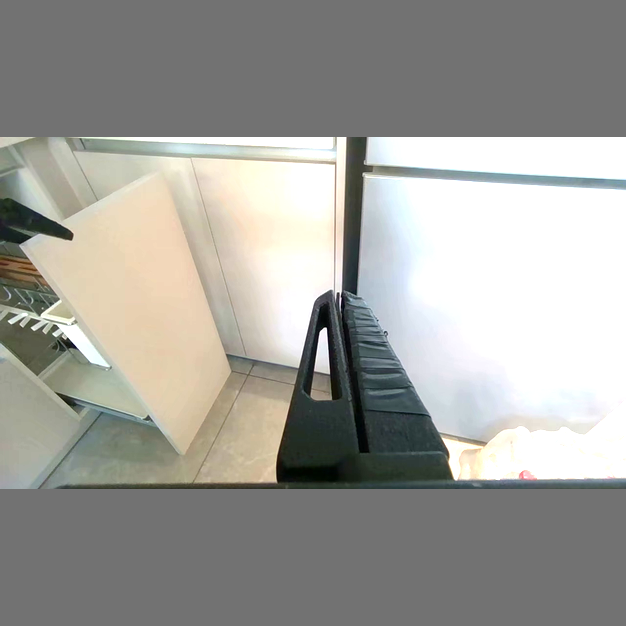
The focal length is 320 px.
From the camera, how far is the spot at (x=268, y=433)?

About 96.5 cm.

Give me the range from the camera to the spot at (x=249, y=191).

The spot at (x=249, y=191) sits about 66.5 cm away.

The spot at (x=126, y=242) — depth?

55.4 cm.

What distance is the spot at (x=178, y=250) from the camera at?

It's roughly 67.2 cm from the lens.

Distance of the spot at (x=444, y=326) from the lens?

I'd estimate 65.4 cm.

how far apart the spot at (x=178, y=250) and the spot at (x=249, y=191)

Straight line: 19.9 cm.

